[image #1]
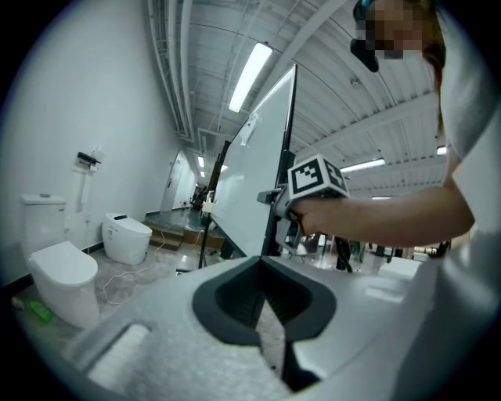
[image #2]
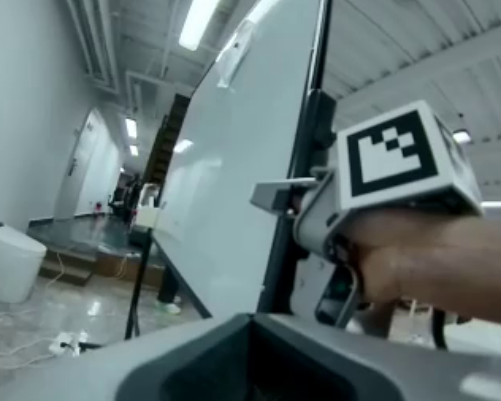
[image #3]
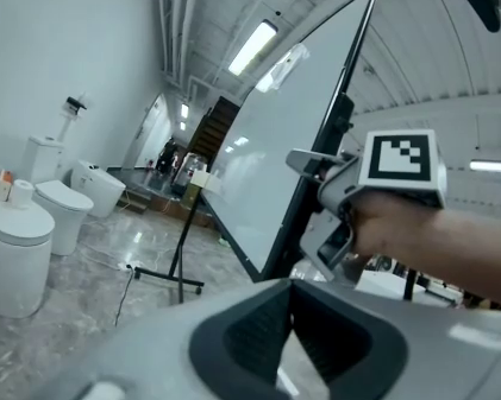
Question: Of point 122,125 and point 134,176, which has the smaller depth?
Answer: point 122,125

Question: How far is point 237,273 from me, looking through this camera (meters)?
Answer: 2.06m

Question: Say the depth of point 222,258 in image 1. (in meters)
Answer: 1.81m

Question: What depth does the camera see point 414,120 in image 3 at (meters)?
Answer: 1.69m

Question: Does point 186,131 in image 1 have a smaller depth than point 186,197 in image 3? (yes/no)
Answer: yes

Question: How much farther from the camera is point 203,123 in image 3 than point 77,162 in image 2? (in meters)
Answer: 0.85m

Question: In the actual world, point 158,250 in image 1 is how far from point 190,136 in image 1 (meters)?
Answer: 2.70m

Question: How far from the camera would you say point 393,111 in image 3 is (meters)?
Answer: 1.76m

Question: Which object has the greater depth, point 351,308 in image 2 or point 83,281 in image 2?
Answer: point 83,281 in image 2

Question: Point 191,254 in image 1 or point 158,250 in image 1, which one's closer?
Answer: point 158,250 in image 1

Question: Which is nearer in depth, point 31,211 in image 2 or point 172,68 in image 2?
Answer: point 31,211 in image 2

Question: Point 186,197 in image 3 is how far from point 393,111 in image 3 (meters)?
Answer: 3.67m

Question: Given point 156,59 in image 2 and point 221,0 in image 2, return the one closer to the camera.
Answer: point 221,0 in image 2

